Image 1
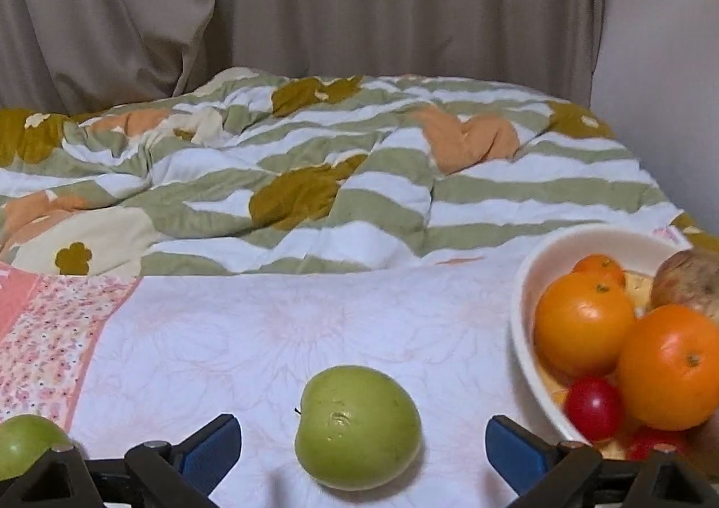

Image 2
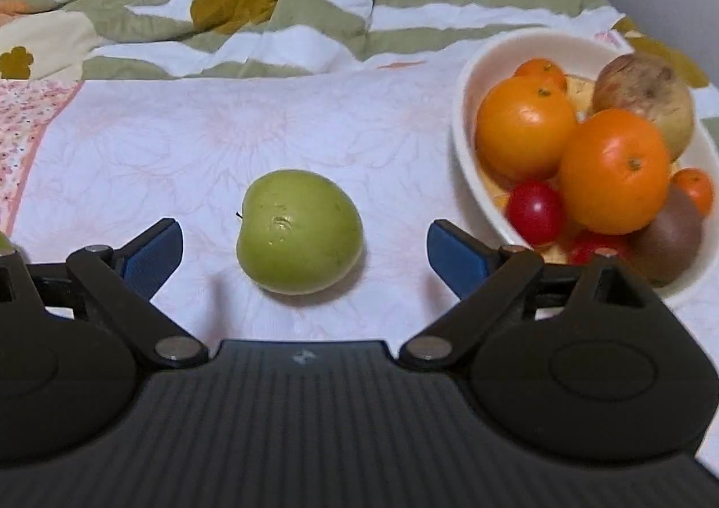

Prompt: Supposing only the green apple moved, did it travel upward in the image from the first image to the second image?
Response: yes

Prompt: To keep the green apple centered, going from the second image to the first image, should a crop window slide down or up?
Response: down

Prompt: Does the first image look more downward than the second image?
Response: no

